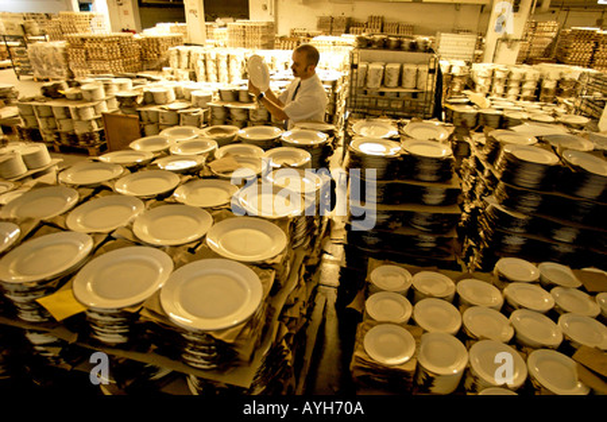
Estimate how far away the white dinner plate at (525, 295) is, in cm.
242.6
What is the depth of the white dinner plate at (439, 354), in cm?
199.4
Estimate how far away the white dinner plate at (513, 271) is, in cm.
267.2
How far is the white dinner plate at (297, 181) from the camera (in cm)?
241.8
